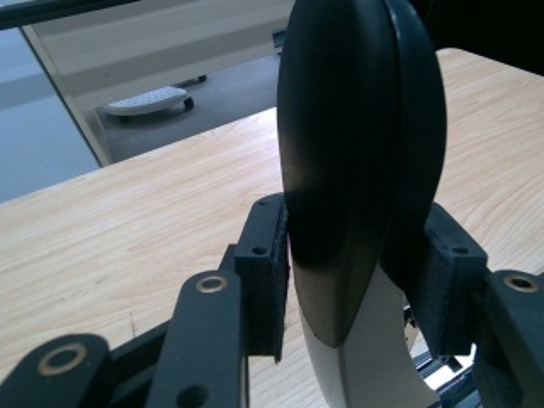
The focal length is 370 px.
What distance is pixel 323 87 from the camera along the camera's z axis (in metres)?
0.077

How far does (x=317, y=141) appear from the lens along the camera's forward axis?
8.1 centimetres

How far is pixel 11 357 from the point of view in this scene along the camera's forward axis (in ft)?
1.046

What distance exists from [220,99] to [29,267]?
1.709m

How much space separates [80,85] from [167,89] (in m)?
0.609

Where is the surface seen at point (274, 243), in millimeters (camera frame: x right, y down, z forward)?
(1, 9, 83)

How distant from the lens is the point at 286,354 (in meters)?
0.280

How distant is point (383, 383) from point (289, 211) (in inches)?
2.03

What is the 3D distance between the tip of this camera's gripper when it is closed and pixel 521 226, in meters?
0.308

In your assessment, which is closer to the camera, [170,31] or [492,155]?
[492,155]

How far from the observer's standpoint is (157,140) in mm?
1760

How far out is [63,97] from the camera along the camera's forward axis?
1.291 metres

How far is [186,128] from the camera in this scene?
1.805 m

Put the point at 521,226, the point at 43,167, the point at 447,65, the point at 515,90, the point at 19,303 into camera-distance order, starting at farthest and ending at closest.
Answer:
the point at 43,167 > the point at 447,65 > the point at 515,90 > the point at 19,303 > the point at 521,226

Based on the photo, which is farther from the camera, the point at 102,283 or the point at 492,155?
the point at 492,155

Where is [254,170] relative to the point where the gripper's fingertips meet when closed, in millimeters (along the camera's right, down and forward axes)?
(-41, -49, 351)

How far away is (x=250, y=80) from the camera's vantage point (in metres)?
2.127

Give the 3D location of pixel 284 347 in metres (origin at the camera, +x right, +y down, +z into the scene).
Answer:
(0.010, 0.110, 0.284)

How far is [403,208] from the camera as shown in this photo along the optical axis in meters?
0.073

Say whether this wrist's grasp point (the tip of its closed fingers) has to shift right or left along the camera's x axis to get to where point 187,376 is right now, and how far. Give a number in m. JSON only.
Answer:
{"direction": "left", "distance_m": 0.031}

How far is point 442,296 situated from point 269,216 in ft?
0.145

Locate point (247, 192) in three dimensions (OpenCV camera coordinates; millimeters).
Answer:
(-27, -13, 433)

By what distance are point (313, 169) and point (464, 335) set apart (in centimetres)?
4.8

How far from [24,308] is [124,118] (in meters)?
1.785

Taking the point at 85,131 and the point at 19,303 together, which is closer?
the point at 19,303

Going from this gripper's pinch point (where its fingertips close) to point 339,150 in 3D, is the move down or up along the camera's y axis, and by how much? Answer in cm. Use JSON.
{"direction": "up", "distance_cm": 1.8}

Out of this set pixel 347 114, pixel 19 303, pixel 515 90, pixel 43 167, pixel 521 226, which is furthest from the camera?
pixel 43 167
